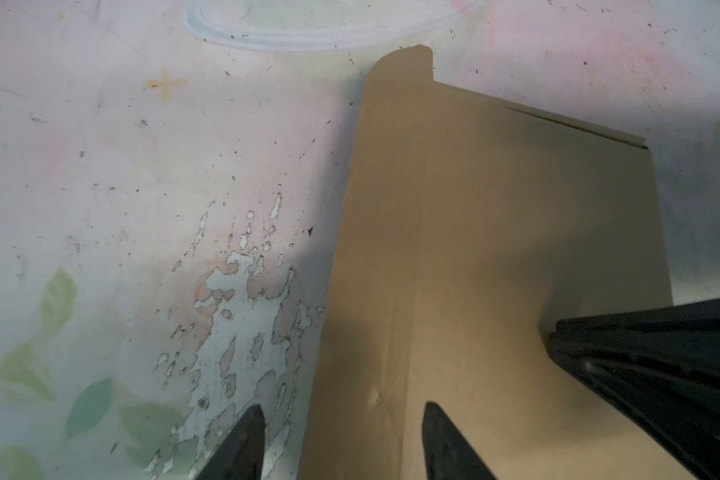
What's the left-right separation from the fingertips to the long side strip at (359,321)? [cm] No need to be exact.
Right: 1 centimetre.
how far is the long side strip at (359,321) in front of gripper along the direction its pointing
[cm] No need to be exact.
About 4 centimetres.
